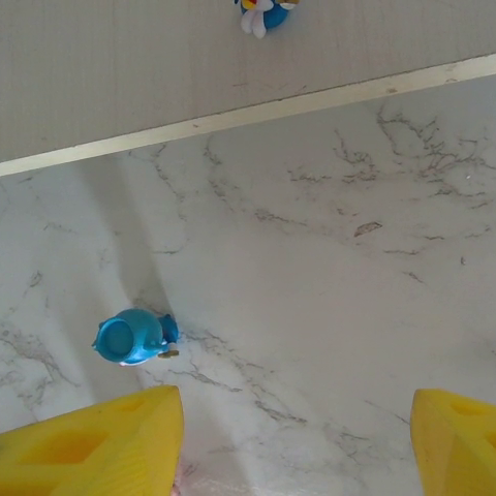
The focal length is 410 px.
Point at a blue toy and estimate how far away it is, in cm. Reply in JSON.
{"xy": [134, 336], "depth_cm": 19.7}
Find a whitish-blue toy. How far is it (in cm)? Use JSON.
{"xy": [254, 23], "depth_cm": 16.1}
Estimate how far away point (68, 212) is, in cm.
27.0
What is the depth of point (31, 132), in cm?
19.8
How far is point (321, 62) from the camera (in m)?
0.155
